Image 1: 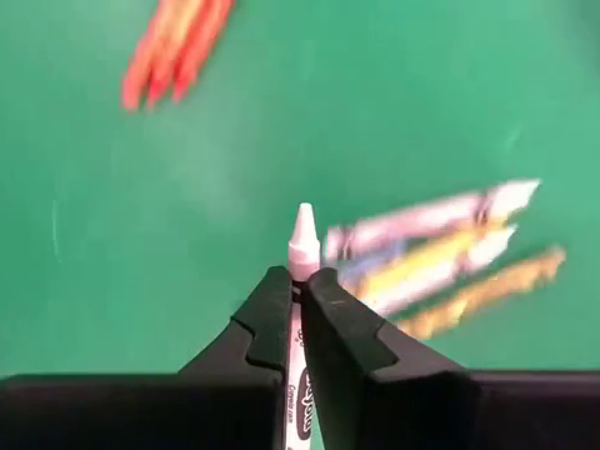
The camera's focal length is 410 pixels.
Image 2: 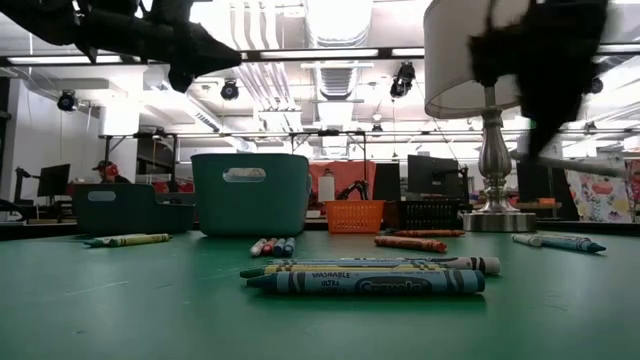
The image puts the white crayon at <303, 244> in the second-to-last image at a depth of ten centimetres.
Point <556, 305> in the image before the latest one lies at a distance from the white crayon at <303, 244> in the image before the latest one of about fifteen centimetres.
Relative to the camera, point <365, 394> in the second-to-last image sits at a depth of six centimetres.
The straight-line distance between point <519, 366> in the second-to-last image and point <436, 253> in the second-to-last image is six centimetres.
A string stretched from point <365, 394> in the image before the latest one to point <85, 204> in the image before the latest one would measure eighteen centimetres.
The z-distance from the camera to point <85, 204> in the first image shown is nineteen centimetres.
